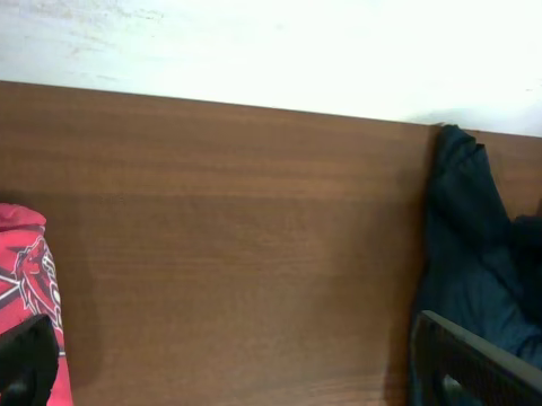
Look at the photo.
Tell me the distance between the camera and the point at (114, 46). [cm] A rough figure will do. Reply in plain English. Approximately 41 centimetres.
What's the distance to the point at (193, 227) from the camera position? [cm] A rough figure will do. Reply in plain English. Close to 45 centimetres.
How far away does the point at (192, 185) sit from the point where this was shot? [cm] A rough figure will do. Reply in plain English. Around 47 centimetres.
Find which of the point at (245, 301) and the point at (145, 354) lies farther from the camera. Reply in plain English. the point at (245, 301)
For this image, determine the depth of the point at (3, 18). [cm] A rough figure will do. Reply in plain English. That's 35 centimetres.
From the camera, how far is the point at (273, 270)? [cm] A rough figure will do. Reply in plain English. Maybe 47 centimetres.
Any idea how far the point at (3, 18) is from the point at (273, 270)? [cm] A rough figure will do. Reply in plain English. Estimated: 41 centimetres.
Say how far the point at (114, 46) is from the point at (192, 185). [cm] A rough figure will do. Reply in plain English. My estimate is 19 centimetres.
